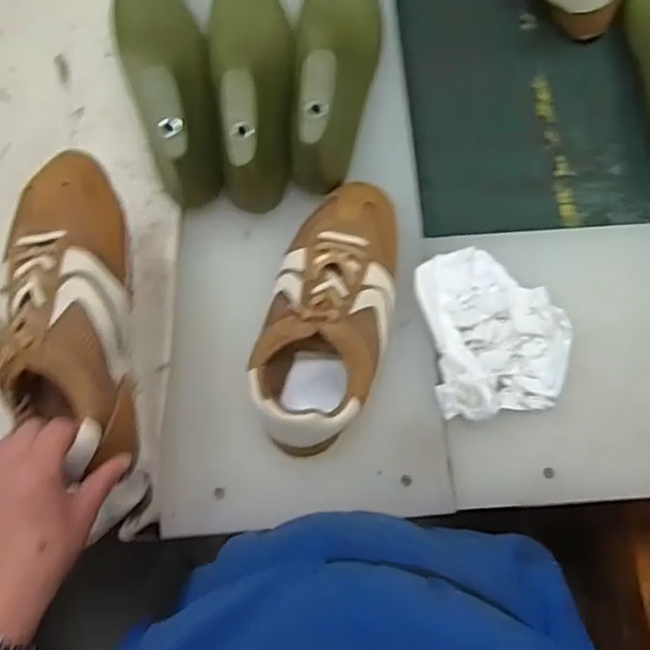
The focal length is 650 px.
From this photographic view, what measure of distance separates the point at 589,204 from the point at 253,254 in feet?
1.166

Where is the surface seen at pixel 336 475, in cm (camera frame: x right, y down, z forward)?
(0.9, 12.5, 54.3)

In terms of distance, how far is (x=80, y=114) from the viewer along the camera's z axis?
65.7cm

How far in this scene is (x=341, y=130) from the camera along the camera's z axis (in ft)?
1.990

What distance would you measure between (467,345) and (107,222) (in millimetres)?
309

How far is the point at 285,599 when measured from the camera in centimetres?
29.5

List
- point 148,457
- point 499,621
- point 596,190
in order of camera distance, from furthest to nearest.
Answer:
point 596,190
point 148,457
point 499,621

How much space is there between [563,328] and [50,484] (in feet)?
1.378

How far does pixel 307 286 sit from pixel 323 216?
0.071 metres

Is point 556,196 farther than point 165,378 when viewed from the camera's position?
Yes

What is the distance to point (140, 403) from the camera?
565 mm

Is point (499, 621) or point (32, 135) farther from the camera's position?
point (32, 135)

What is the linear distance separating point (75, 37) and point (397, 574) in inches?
23.98

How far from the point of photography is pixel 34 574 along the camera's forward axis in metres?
0.396

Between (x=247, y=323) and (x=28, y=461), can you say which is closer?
(x=28, y=461)

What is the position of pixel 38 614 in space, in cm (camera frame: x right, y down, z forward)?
(-17.2, 17.4, 39.5)

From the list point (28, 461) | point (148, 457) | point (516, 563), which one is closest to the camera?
point (28, 461)

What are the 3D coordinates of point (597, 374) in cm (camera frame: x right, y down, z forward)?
(24.5, 4.4, 58.6)

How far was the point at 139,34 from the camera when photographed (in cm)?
61.7

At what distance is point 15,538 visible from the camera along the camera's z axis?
397mm

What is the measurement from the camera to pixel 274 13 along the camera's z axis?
0.644m

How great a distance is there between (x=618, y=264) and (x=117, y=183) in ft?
1.562

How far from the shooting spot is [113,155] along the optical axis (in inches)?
24.97
